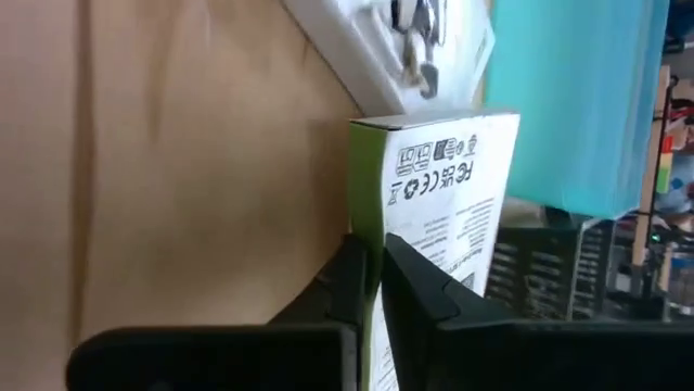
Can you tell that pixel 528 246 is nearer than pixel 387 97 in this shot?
No

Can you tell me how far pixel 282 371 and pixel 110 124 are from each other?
0.229ft

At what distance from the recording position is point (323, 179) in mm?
125

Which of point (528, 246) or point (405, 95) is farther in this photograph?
point (528, 246)

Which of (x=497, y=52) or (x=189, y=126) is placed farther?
(x=497, y=52)

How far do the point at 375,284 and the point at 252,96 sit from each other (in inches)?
2.48

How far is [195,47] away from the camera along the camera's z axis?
88mm

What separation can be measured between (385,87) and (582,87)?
0.383ft

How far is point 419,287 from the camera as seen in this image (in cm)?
7.2

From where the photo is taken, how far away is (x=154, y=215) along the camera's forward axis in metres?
0.085

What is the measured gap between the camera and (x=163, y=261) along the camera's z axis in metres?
0.088

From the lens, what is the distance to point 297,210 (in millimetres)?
118

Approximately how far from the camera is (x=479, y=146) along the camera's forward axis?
12.7cm

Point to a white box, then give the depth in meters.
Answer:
[439,206], 0.119 meters

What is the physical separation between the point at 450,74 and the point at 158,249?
0.378 feet

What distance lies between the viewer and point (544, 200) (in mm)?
185

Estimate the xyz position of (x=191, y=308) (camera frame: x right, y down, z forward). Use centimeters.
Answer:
(-4.2, 3.1, 9.5)

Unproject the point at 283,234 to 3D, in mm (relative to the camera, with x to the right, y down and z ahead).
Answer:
(-20, 13, 115)
